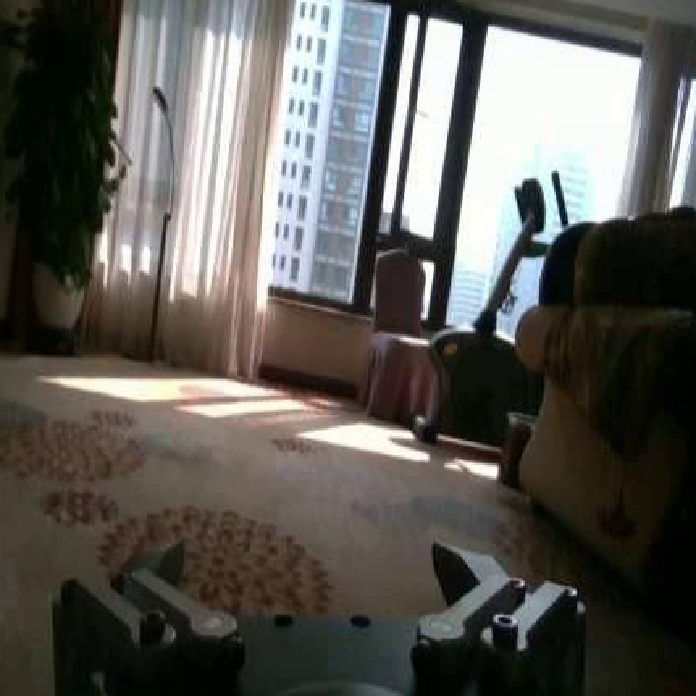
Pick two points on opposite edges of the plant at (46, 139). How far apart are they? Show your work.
Physical size: about 63.8 cm
Endpoints: (5, 142), (116, 134)
Apparent size = sqrt((116 - 5)^2 + (142 - 134)^2) = 111 px
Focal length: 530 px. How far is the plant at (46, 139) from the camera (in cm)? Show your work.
Depth = focal length * physical size / apparent size = 530 * 63.8 / 111 = 304.6 cm
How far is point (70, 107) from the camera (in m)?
3.035
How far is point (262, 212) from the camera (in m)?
3.808
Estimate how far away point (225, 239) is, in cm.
381.7
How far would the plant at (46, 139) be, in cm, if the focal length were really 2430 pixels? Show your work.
Depth = focal length * physical size / apparent size = 2430 * 63.8 / 111 = 1396.7 cm
